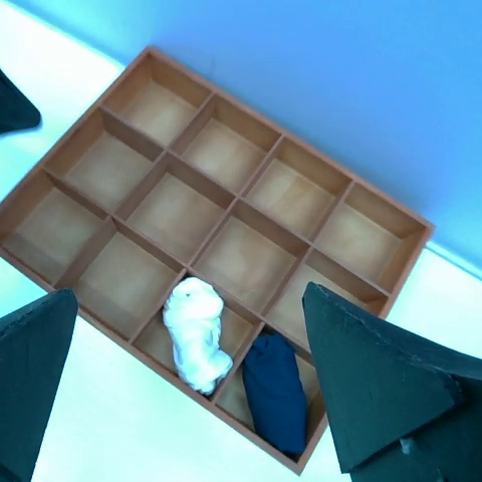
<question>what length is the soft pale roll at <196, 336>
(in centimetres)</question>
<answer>around 10.0 centimetres</answer>
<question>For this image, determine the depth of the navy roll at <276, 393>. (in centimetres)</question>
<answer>around 32.9 centimetres</answer>
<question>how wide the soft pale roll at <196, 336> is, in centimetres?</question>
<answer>around 4.5 centimetres</answer>
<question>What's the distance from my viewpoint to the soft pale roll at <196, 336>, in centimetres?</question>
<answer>around 34.3 centimetres</answer>
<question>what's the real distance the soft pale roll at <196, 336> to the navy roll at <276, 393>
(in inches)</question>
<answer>around 3.2 inches</answer>
